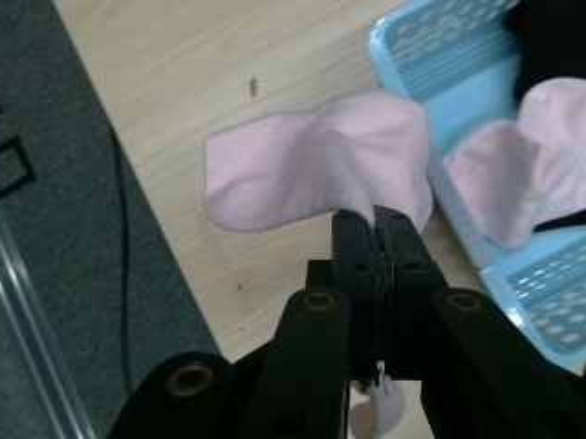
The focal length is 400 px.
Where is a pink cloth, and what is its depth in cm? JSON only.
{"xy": [304, 163], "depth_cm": 15.5}
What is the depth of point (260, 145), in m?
0.17
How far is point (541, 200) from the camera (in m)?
0.24
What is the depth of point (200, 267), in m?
0.30
